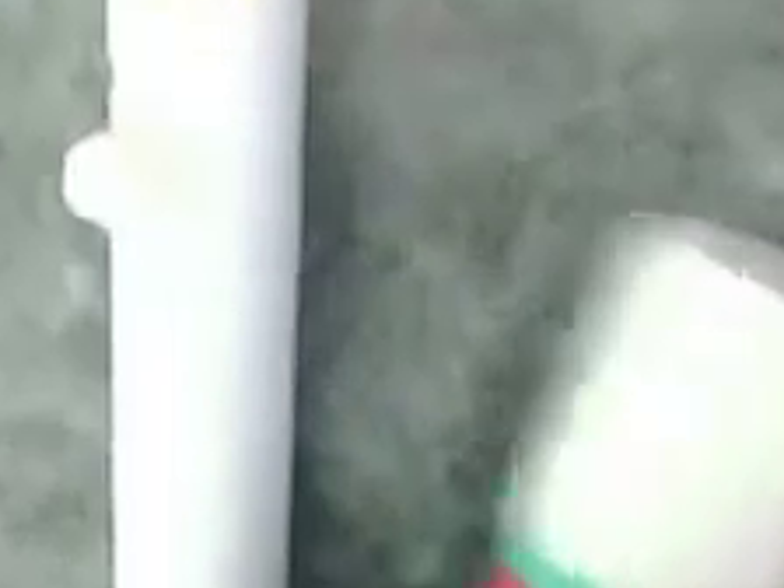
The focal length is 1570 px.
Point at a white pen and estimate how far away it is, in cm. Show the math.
Position in the image: (187, 176)
Edge pixels: (67, 185), (298, 193)
Apparent size = √((298 − 67)² + (193 − 185)²) = 231 px
Actual size ≈ 1.6 cm
Distance = focal length × actual size / apparent size = 1570 × 1.6 / 231 = 10.9 cm
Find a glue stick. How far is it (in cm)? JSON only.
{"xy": [733, 397], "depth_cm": 10.5}
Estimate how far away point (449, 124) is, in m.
0.11
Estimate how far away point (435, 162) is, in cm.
11.1
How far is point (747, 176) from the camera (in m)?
0.11
